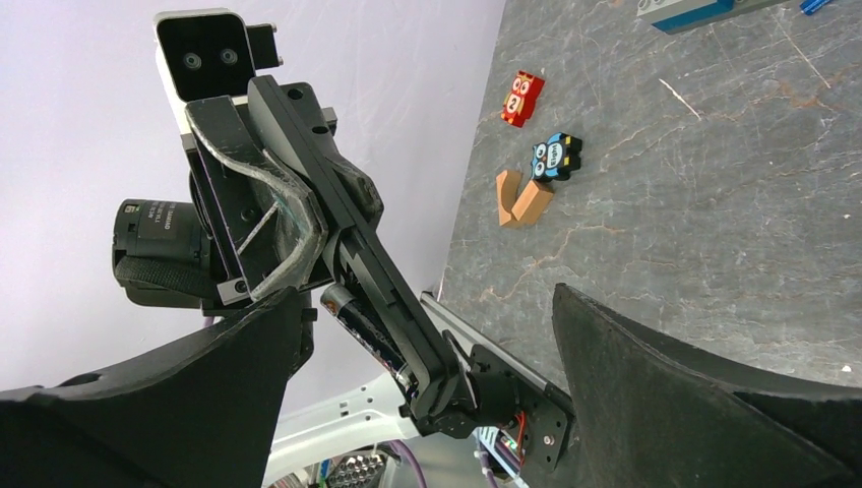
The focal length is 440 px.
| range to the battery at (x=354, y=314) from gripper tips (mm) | 24 |
